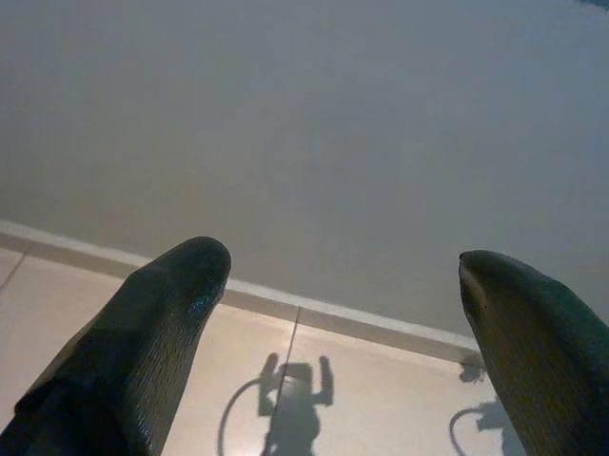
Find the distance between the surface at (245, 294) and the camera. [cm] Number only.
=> 64.8
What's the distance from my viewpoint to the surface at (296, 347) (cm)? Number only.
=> 70.5
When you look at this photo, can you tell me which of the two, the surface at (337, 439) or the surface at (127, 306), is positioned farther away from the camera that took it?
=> surface at (337, 439)
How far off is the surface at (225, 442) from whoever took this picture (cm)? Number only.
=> 61.4
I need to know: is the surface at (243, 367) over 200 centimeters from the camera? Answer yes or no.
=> No
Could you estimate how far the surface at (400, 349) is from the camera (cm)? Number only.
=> 71.3
